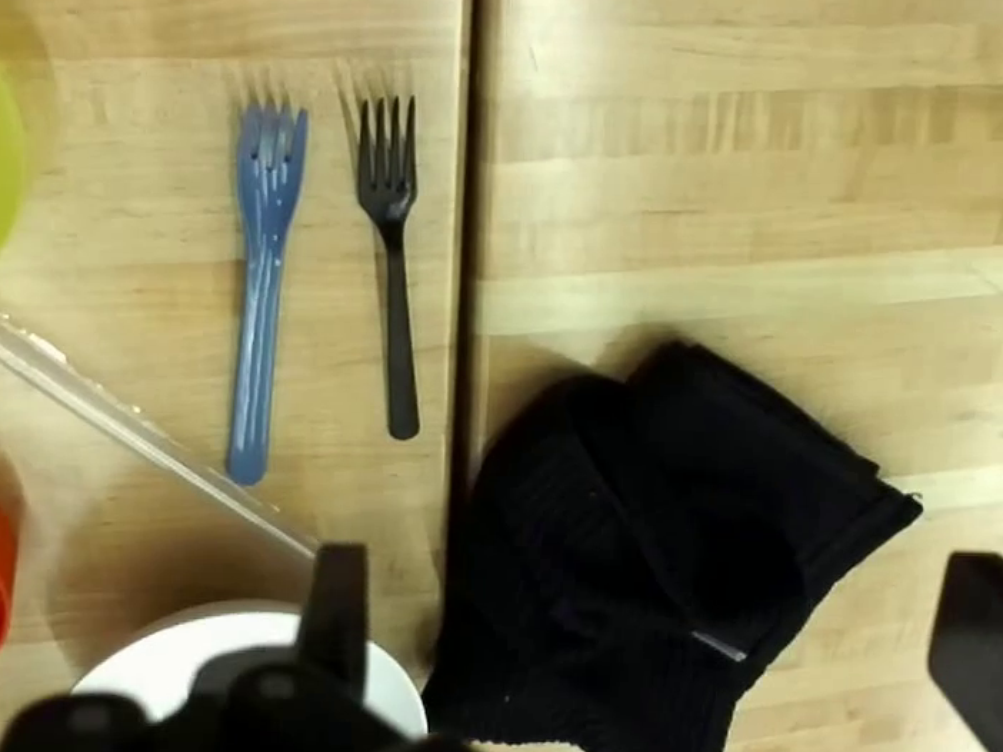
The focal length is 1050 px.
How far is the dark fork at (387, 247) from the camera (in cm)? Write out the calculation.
Physical span ≈ 14.9 cm
Opposite edges: (385, 101), (391, 435)
Span in pixels = sqrt((391 - 385)^2 + (435 - 101)^2) = 334 px
Depth = focal length * physical span / span in pixels = 1050 * 14.9 / 334 = 46.8 cm
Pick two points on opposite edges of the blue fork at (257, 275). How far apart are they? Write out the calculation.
Physical span ≈ 16.6 cm
Opposite edges: (233, 480), (277, 106)
Span in pixels = sqrt((277 - 233)^2 + (480 - 106)^2) = 377 px
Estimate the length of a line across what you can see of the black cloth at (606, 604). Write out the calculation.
Physical span ≈ 23.0 cm
Opposite edges: (499, 743), (773, 391)
Span in pixels = sqrt((773 - 499)^2 + (743 - 391)^2) = 446 px
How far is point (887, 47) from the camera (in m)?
0.47
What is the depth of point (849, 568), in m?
0.60
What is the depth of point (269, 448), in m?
0.49
